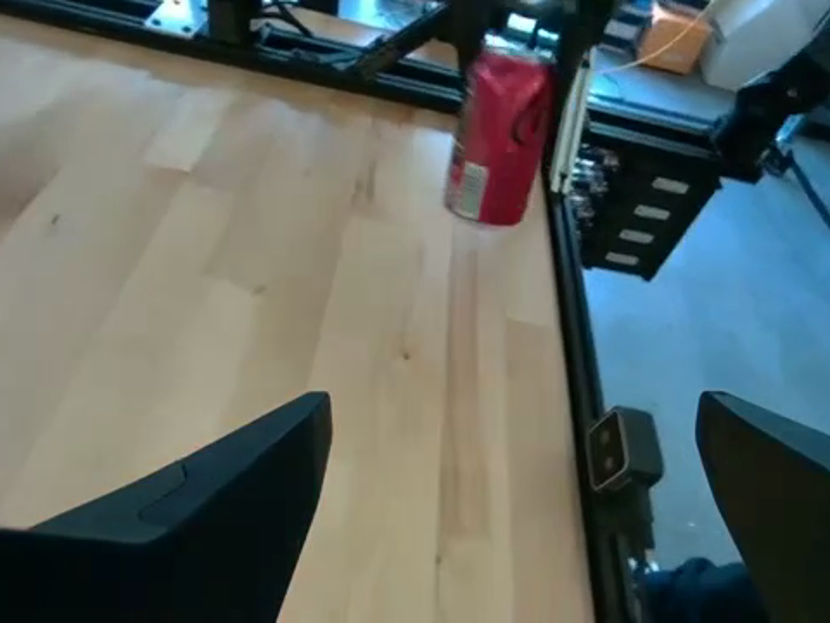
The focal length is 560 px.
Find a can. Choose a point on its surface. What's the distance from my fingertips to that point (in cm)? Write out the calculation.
Where the fingertips would meet: pixel (508, 416), depth: about 11.0 cm
Can: pixel (507, 102), depth: about 42.9 cm
Ahead = object depth - fingertip depth = 42.9 - 11.0 = 31.9 cm
Right of the fingertips: about 2.9 cm
Down from the fingertips: about -18.4 cm
Distance = sqrt(ahead^2 + right^2 + down^2) = sqrt(31.9^2 + 2.9^2 + (-18.4)^2) = 36.9 cm
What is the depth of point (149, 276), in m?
0.406
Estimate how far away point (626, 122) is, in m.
0.690
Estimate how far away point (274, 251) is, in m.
0.448
